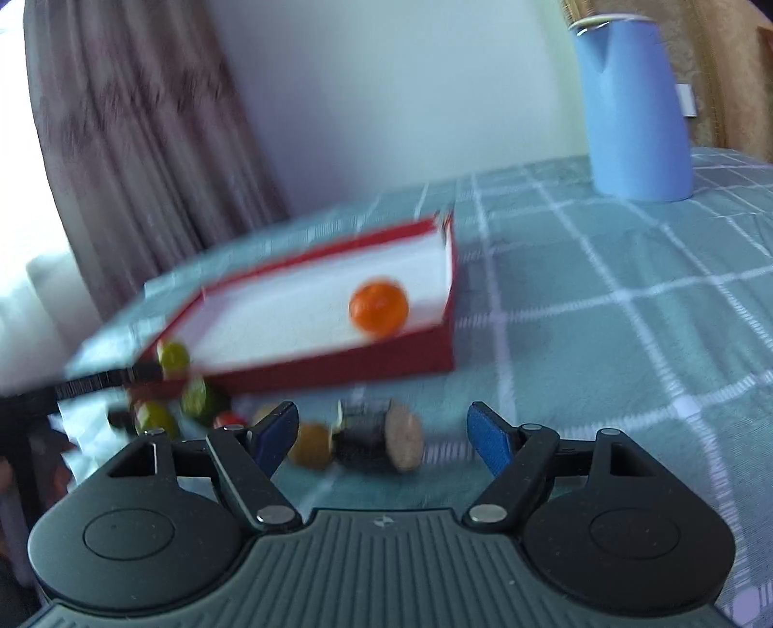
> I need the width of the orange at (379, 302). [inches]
I'd estimate 1.7 in.
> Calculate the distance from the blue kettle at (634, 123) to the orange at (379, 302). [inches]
Straight line: 14.0 in.
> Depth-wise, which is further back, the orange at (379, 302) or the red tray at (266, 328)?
It's the red tray.
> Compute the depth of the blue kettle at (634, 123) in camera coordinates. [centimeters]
Somewhere near 28.6 cm.
